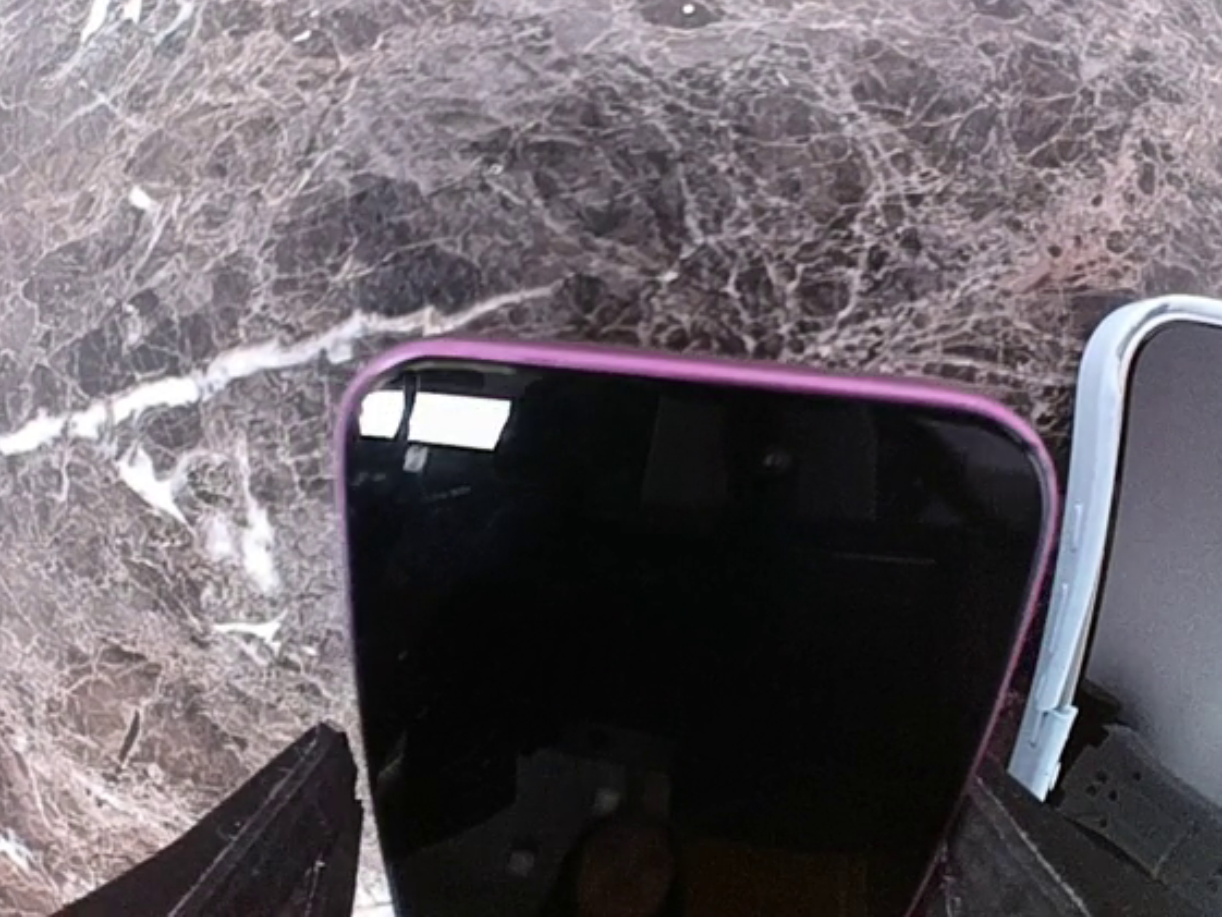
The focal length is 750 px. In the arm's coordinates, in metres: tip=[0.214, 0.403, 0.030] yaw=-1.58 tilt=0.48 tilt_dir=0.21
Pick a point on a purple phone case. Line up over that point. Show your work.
Purple phone case: at (552, 356)
Going straight down, the gripper lands at: (633, 758)
Offset right in the picture ≈ -0.010 m
Offset up in the picture ≈ 0.057 m
Picture right, in the arm's axes = (cos(yaw), sin(yaw)) = (cos(-1.58), sin(-1.58)) = (-0.009, -1.000)
Picture up, in the arm's axes = (-sin(yaw), cos(yaw)) = (1.000, -0.009)
Move = offset right × picture right + offset up × picture up = -0.010 × (-0.009, -1.000) + 0.057 × (1.000, -0.009) = (0.057, 0.009) m
New position = tip + move = (0.214, 0.403) + (0.057, 0.009) = (0.271, 0.412) m
Length of the move = √(0.057² + 0.009²) = 0.058 m
Lined up before the move (within 0.02 m)? 0.058 ≥ 0.02, so no
